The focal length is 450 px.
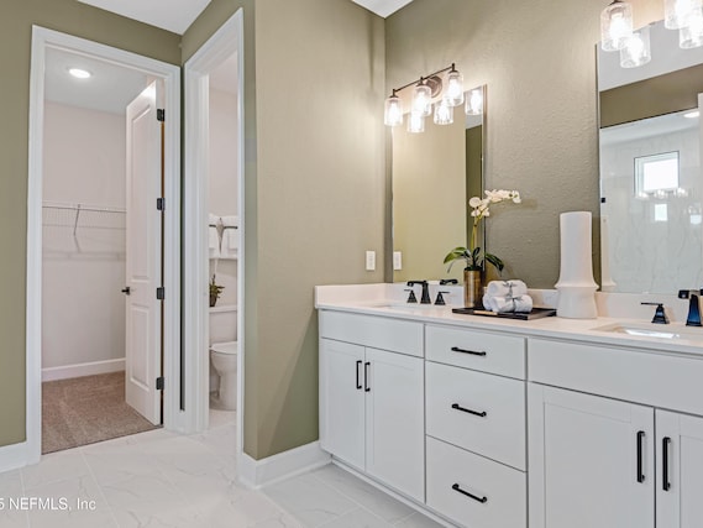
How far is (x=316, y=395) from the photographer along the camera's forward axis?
2.42 metres

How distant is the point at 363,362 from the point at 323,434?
0.54m

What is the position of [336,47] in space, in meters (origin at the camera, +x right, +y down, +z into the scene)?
(-0.08, -1.21, 2.53)

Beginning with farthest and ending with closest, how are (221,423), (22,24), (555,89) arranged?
(221,423) → (22,24) → (555,89)

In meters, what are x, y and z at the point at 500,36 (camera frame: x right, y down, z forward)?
(0.73, -1.10, 2.17)

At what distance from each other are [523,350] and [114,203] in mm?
4381

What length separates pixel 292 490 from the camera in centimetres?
214

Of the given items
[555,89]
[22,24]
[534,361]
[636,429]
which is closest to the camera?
[636,429]

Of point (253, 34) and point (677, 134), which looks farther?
point (253, 34)

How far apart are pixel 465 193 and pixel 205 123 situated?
5.72ft

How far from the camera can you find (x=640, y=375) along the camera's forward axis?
4.00ft

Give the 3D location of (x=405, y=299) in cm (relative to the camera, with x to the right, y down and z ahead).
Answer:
(32, 21, 263)

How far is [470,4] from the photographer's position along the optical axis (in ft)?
7.60

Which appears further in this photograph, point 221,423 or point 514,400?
point 221,423

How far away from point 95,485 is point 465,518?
5.76 feet

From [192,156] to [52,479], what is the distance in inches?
76.1

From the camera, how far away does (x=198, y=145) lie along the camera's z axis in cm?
288

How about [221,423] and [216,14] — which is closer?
[216,14]

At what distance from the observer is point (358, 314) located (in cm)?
216

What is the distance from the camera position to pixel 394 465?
1.96m

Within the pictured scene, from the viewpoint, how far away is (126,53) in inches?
109

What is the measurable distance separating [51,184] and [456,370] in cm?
426

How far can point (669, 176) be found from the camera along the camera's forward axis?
166 cm
